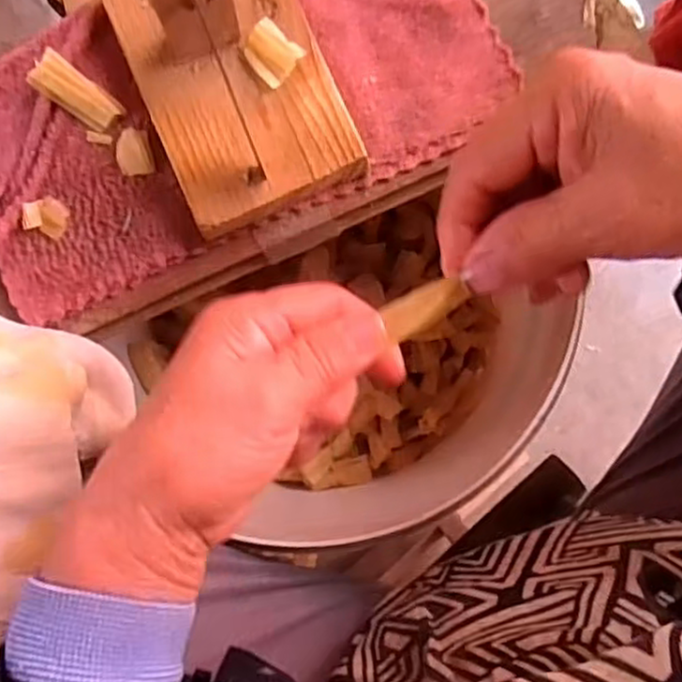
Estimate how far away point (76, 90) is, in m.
0.38
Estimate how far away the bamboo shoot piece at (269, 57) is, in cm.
35.9
